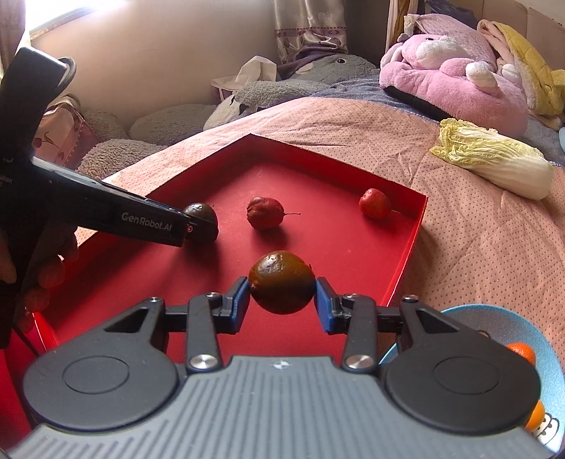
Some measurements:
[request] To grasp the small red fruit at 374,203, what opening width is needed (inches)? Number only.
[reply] 1.3
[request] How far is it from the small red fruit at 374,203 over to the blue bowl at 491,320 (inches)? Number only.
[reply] 6.2
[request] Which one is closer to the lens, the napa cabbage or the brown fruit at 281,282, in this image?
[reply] brown fruit
